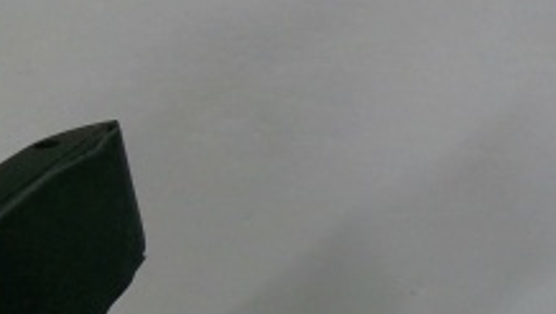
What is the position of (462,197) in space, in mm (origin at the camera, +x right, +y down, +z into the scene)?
(52, 11, 149)

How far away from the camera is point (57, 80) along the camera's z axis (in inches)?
6.94

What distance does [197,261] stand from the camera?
0.489 ft

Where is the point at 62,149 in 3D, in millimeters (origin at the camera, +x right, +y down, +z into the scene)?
(-28, -1, 81)

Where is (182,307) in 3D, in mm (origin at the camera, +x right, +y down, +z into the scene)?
(-23, 38, 144)

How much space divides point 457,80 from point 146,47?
0.09 metres

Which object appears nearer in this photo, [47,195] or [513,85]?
[47,195]

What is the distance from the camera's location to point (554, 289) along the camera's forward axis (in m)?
0.14

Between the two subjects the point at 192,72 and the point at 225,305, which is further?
the point at 192,72

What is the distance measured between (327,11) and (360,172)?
56mm

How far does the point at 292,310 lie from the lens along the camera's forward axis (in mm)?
141

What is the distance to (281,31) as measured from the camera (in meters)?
0.18

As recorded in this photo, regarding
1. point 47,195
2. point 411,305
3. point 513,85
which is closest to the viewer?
point 47,195

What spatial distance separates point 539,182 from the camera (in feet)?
0.49

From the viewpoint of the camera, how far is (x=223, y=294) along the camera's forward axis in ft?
0.47

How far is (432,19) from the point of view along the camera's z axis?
17.5cm

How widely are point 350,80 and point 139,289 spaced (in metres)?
0.08

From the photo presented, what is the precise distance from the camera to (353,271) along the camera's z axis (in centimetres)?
14.3

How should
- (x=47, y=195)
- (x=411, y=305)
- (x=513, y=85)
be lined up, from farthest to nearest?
(x=513, y=85) → (x=411, y=305) → (x=47, y=195)

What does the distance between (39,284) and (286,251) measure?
84 mm

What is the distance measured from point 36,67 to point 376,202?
107 mm

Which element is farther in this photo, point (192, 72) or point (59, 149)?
point (192, 72)

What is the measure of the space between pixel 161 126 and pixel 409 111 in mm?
71
